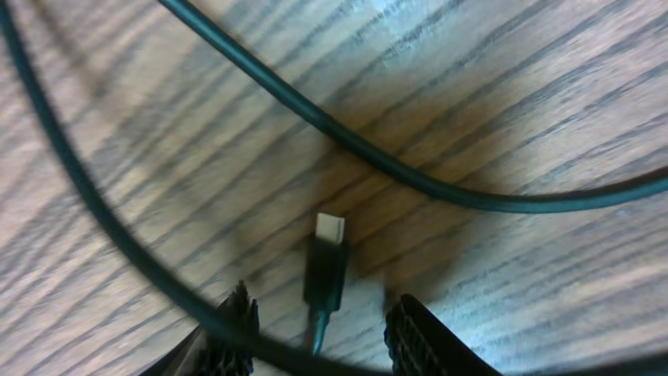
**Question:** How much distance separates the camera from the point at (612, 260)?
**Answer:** 4 inches.

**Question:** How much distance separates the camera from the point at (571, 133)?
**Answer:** 3 inches.

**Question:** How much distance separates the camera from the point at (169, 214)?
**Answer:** 4 inches.

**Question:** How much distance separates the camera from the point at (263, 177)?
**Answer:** 4 inches.

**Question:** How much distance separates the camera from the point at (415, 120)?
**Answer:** 3 inches.

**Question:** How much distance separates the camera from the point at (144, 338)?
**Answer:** 5 inches.

